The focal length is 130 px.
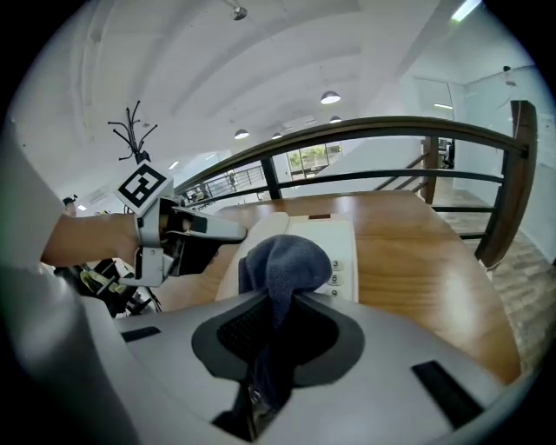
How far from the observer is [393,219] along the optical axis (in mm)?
276

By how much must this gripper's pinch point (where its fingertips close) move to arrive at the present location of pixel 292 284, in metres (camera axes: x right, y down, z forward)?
(0.016, -0.006, -0.009)

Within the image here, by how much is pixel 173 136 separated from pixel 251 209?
5656mm

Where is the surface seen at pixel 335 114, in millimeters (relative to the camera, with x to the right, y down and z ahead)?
(2480, -5002, 4643)

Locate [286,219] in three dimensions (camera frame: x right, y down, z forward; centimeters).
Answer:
(1.0, -1.0, 23.2)

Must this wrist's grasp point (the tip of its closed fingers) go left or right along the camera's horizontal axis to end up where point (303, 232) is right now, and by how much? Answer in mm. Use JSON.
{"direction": "right", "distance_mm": 43}

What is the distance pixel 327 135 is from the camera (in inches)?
18.96

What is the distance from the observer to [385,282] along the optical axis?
152 mm

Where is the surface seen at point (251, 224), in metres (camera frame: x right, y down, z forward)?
(-0.108, -0.001, 0.477)

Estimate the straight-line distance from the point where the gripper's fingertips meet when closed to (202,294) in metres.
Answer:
0.199

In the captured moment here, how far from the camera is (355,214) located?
34.7cm

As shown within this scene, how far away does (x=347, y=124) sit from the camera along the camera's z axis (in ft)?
1.400

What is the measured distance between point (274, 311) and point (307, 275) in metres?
0.040

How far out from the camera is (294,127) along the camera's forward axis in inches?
209.08

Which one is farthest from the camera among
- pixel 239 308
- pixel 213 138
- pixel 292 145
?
pixel 213 138

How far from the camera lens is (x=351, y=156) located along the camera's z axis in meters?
1.812

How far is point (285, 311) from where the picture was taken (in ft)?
0.308

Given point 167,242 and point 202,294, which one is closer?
point 167,242

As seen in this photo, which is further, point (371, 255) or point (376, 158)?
point (376, 158)

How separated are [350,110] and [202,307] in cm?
746.3

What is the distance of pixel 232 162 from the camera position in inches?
28.94

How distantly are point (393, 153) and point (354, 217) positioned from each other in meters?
2.208

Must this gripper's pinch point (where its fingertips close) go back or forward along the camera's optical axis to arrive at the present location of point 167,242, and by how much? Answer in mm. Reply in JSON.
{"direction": "forward", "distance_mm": 42}

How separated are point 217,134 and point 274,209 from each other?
20.258ft

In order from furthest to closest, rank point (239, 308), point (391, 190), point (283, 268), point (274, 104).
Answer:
point (274, 104)
point (391, 190)
point (283, 268)
point (239, 308)

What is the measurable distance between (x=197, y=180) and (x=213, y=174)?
22.8cm

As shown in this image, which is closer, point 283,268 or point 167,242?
point 283,268
